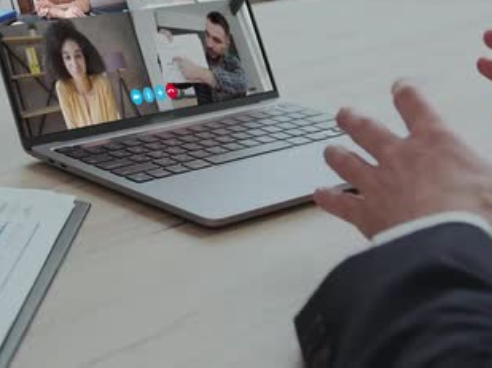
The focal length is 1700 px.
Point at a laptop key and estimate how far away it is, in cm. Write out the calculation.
Location: (249, 152)
Edges: (206, 160), (292, 144)
Apparent size = sqrt((292 - 206)^2 + (160 - 144)^2) = 87 px
Actual size ≈ 7.0 cm
Distance = focal length * actual size / apparent size = 1700 * 7.0 / 87 = 136.8 cm
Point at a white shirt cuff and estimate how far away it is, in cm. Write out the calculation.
Location: (430, 223)
Edges: (371, 238), (488, 222)
Apparent size = sqrt((488 - 371)^2 + (238 - 222)^2) = 118 px
Actual size ≈ 7.3 cm
Distance = focal length * actual size / apparent size = 1700 * 7.3 / 118 = 105.2 cm
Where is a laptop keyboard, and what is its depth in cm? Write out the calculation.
Location: (206, 142)
Edges: (59, 152), (333, 123)
Apparent size = sqrt((333 - 59)^2 + (152 - 123)^2) = 276 px
Actual size ≈ 22.4 cm
Distance = focal length * actual size / apparent size = 1700 * 22.4 / 276 = 138.0 cm
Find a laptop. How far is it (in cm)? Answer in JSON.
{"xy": [144, 56], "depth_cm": 141.9}
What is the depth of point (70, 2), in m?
1.40
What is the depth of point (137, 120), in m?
1.40
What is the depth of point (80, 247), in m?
1.21
